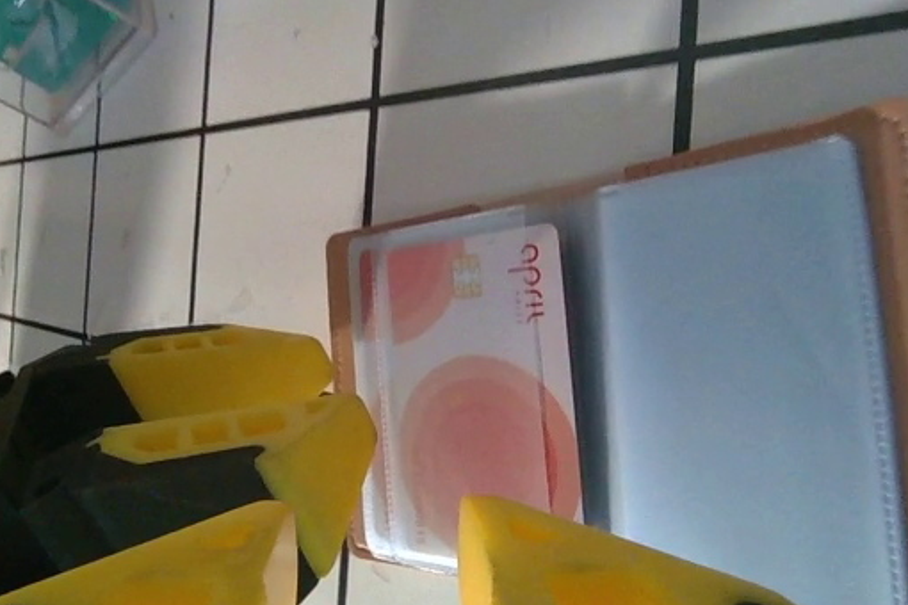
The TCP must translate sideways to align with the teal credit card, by 6.2 in left.
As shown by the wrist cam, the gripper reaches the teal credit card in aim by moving up.
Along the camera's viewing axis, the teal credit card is 13.1 in out.
